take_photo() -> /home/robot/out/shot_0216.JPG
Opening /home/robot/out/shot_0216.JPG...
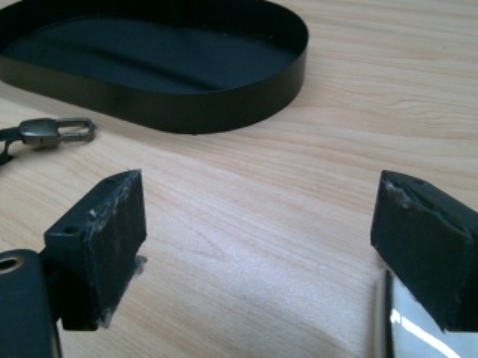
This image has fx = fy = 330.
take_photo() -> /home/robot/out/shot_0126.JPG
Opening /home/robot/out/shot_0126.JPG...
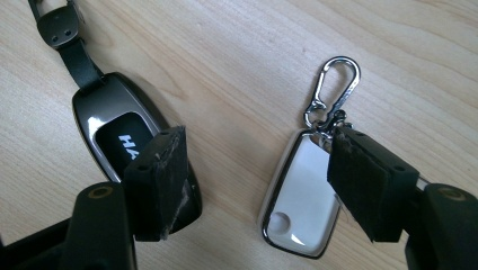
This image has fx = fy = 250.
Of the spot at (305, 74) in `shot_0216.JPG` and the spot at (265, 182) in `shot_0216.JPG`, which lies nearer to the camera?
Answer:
Should be the spot at (265, 182) in `shot_0216.JPG`.
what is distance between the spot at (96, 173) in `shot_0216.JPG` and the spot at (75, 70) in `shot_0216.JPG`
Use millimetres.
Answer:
Close to 134 mm.
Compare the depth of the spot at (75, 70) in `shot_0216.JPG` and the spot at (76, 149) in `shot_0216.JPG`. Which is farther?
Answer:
That would be the spot at (75, 70) in `shot_0216.JPG`.
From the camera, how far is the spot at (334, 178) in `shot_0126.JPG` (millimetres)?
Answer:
Roughly 93 mm.
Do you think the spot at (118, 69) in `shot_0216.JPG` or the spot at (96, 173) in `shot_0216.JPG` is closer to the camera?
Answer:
The spot at (96, 173) in `shot_0216.JPG` is nearer the lens.
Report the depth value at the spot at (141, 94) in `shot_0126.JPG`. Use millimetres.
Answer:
About 124 mm from the camera.
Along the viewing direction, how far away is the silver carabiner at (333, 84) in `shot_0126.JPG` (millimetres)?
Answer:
146 mm, roughly.
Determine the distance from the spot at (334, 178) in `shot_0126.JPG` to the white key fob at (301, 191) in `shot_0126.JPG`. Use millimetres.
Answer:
Straight line: 45 mm.
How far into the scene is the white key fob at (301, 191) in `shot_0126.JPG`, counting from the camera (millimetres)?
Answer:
Somewhere near 135 mm.
